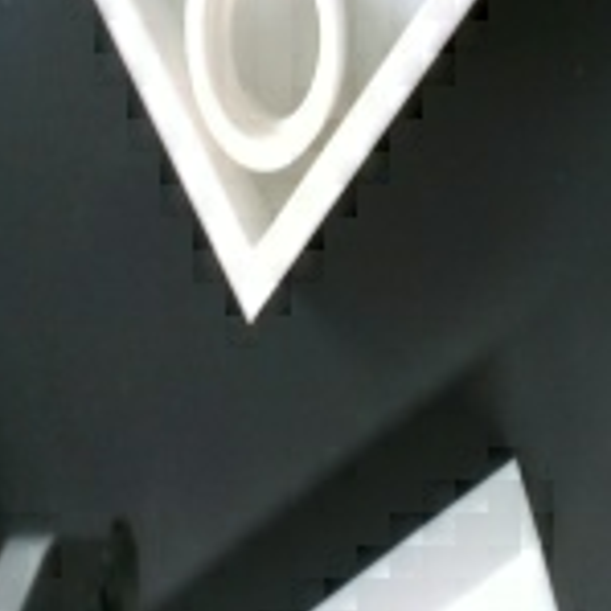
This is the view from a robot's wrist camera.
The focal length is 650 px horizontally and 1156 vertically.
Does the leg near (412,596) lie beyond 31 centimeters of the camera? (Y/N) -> N.
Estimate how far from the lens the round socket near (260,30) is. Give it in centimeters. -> 16.4
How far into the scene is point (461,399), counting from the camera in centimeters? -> 17.1
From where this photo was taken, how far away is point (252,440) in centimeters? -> 18.0
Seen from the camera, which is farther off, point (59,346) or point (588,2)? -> point (59,346)
